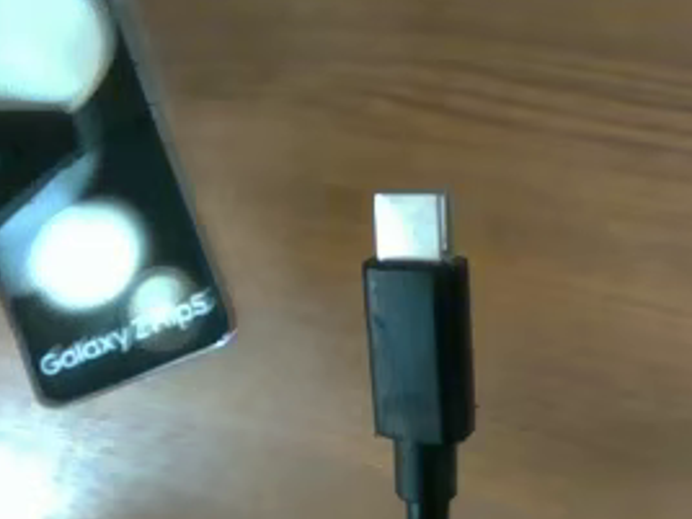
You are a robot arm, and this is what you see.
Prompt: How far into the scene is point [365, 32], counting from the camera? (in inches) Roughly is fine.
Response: Approximately 17 inches.

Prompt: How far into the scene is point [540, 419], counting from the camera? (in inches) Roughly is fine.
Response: Approximately 15 inches.

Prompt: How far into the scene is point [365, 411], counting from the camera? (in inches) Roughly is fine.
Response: Approximately 16 inches.

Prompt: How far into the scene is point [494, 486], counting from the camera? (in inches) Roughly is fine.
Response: Approximately 15 inches.

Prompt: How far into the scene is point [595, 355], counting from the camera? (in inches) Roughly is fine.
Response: Approximately 14 inches.

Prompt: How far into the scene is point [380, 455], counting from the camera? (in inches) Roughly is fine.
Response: Approximately 16 inches.

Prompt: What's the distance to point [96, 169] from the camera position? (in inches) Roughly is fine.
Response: About 11 inches from the camera.

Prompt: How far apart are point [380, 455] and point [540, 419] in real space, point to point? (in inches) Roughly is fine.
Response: That's roughly 3 inches.

